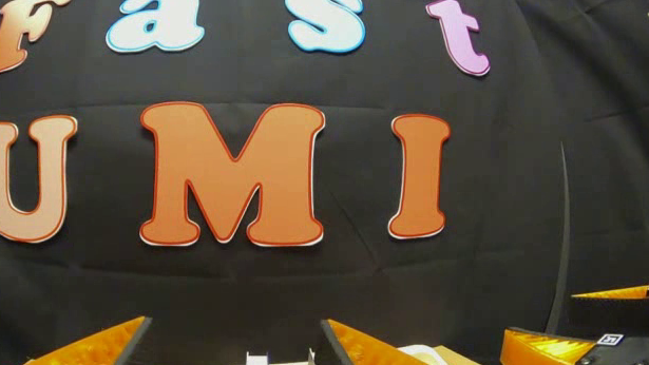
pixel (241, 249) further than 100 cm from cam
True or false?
false
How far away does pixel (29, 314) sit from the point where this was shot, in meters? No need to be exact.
Approximately 0.51 m.
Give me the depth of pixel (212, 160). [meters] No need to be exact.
About 0.64 m from the camera.
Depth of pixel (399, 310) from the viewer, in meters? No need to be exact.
About 0.77 m.
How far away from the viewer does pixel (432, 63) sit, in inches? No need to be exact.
31 in or so.
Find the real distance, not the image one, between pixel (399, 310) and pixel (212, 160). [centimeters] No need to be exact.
59 cm
